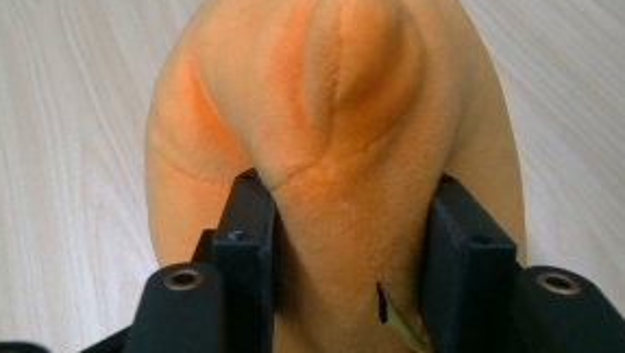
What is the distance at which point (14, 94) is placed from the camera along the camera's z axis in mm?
273

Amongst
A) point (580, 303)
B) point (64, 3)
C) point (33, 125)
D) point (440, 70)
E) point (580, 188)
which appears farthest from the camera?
point (64, 3)

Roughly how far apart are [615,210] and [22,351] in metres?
0.231

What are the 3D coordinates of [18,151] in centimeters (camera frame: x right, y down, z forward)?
(-16.0, -1.4, 25.1)

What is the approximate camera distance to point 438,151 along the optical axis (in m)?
0.088

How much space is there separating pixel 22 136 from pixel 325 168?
0.791 feet

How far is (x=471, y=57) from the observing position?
10.4 centimetres

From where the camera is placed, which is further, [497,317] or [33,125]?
[33,125]

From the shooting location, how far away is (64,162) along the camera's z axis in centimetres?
24.5

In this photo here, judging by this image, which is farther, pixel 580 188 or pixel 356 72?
pixel 580 188

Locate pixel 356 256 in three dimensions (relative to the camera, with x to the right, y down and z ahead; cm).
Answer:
(0.8, 1.4, 8.3)

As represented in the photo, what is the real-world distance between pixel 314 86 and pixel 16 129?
248 millimetres

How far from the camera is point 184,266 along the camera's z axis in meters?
0.072

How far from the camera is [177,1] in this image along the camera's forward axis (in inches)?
12.08

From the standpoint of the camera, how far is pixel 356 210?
0.269ft

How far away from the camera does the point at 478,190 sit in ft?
0.375

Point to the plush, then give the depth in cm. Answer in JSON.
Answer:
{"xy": [347, 125], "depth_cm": 7.9}
